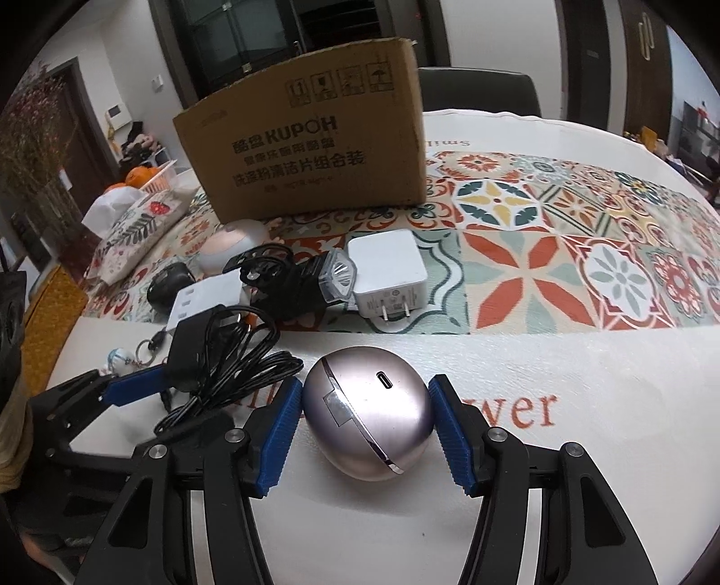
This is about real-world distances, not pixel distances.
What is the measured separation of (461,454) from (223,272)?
0.159 metres

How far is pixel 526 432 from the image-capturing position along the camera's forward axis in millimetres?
108

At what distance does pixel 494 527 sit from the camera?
42mm

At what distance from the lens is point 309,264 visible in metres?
0.149

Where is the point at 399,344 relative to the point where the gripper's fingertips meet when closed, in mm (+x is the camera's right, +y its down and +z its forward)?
(19, -17, 25)

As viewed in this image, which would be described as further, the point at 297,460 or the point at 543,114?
the point at 543,114

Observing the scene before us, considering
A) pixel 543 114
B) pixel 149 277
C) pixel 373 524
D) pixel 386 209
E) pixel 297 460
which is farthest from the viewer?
pixel 543 114

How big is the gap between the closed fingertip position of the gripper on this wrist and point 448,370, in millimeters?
44

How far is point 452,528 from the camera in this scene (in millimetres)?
89

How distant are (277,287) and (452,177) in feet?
0.743

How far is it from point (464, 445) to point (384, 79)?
0.699ft

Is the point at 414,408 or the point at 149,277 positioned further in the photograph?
the point at 149,277

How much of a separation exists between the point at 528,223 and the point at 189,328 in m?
0.269

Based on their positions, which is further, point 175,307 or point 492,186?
point 492,186

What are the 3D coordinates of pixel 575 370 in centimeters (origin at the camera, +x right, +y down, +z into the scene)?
(11.7, 3.3, 11.9)

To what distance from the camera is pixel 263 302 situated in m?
0.165

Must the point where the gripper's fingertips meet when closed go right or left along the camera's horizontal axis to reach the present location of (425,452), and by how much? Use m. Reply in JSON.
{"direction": "right", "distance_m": 0.027}

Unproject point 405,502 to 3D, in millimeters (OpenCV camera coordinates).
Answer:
(18, 86, 101)

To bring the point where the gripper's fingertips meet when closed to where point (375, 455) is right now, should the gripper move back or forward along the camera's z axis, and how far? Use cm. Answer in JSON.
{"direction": "back", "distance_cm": 4.0}

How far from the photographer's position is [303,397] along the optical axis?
11.0 cm

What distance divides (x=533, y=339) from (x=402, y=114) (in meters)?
0.175

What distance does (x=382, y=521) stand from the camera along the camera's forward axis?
0.319ft

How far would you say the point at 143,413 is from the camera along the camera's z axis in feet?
0.502

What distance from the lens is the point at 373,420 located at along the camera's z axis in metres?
0.094

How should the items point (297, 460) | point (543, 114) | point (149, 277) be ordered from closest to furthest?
1. point (297, 460)
2. point (149, 277)
3. point (543, 114)

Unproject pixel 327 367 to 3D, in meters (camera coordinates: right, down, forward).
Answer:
(-0.015, 0.024, 0.111)

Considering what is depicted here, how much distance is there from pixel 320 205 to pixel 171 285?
15.8 centimetres
